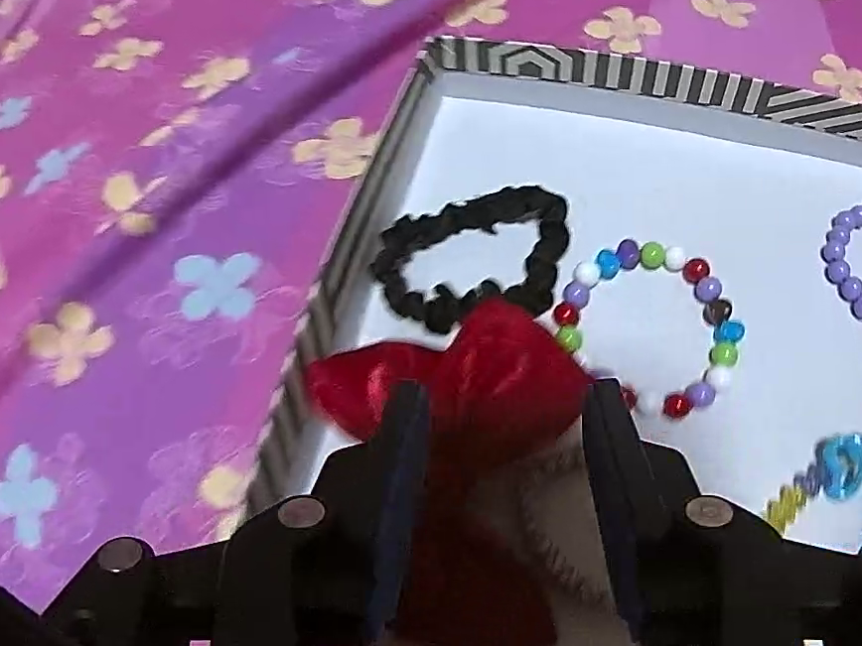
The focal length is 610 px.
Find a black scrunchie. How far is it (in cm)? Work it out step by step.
Pixel: (521, 203)
Endpoints: (377, 280), (568, 242)
Apparent size = sqrt((568 - 377)^2 + (280 - 242)^2) = 195 px
True size ≈ 7.1 cm
Depth = focal length * true size / apparent size = 610 * 7.1 / 195 = 22.2 cm
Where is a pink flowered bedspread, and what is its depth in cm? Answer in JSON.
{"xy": [74, 234], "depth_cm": 22.7}
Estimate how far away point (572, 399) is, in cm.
17.9
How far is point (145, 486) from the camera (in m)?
0.178
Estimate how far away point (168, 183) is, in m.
0.239
